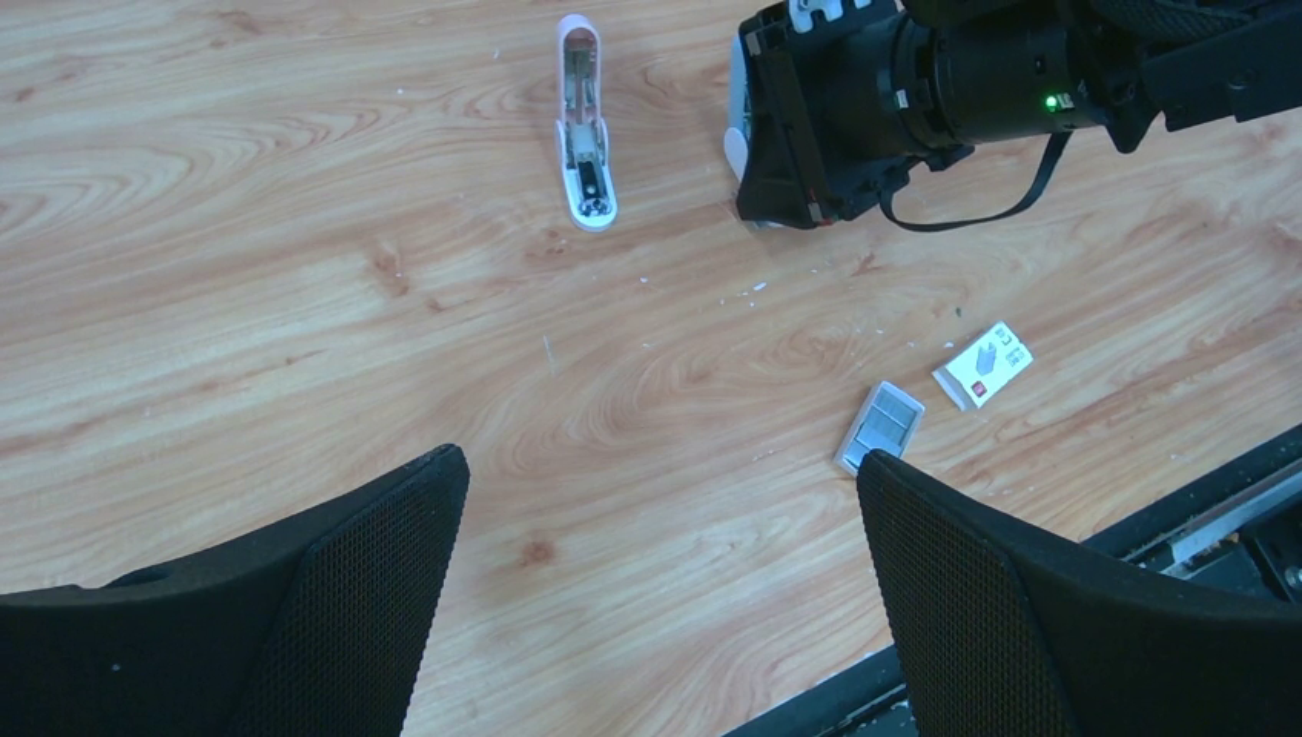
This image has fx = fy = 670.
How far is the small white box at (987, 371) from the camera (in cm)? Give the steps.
True size ≈ 3.1 cm
Edge pixels: (967, 347), (1001, 387)
Size in the image = sqrt((1001 - 967)^2 + (387 - 347)^2) = 52 px
Depth = focal length * true size / size in the image = 670 * 3.1 / 52 = 39.9 cm
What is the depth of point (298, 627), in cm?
8.2
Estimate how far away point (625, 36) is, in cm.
43.4
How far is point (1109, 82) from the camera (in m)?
0.212
